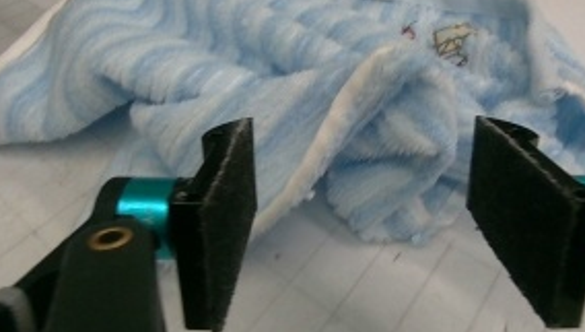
Please report the distance between the lens and the spot at (x=200, y=184). [centimeters] Answer in JSON.
=> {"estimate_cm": 7.6}
Of the spot at (x=392, y=95) and the spot at (x=262, y=289), which one is farther from the camera? Answer in JSON.
=> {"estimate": "spot at (x=262, y=289)"}
Give the depth of the spot at (x=349, y=223) relative to the camera. [centimeters] Answer in JSON.
=> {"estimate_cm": 17.5}
Tell me the distance from the viewpoint to the spot at (x=373, y=236). [centimeters] Answer in JSON.
=> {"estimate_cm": 17.1}
The spot at (x=182, y=137) — depth in centimeters? Answer in JSON.
=> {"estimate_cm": 17.6}
